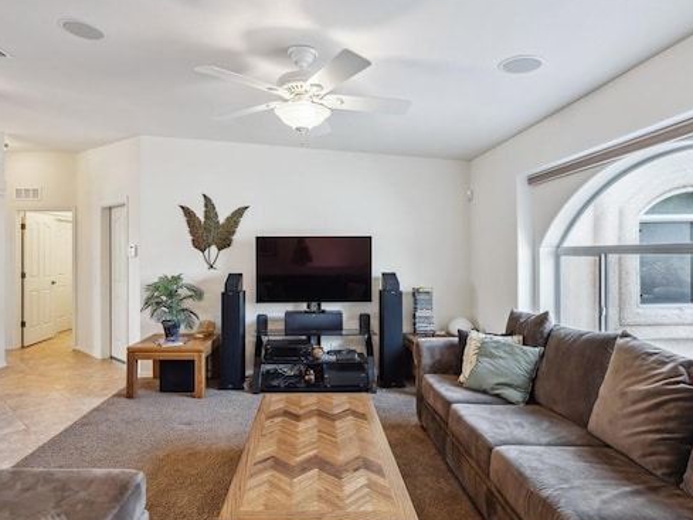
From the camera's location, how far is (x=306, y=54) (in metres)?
2.56

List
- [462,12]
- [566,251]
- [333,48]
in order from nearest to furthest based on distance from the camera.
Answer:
1. [462,12]
2. [333,48]
3. [566,251]

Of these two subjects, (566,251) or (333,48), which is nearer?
(333,48)

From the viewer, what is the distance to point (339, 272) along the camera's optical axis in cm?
475

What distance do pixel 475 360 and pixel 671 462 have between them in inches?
51.4

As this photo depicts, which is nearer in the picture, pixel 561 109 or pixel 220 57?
pixel 220 57

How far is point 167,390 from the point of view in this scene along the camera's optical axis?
4.23 meters

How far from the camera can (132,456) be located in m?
2.83

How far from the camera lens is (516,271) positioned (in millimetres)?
4203

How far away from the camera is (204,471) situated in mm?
2672

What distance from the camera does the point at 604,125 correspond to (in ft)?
9.78

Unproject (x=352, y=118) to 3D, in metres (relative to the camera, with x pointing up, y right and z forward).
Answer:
(1.26, 0.04, 3.87)

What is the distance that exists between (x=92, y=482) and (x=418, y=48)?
267 centimetres

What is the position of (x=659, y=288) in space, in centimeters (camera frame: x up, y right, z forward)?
(-18, 208, 313)

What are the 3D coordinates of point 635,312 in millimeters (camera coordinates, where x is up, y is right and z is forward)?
(-368, 2039, 3321)

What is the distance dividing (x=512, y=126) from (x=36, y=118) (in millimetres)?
4656

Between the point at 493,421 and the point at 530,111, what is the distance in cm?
239

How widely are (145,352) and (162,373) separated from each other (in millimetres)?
397

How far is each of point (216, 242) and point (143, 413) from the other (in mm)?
1915

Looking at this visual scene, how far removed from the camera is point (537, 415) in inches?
99.6

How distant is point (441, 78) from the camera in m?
2.96

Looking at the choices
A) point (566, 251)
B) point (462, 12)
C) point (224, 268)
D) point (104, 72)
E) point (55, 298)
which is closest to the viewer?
point (462, 12)

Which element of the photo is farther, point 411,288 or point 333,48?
point 411,288
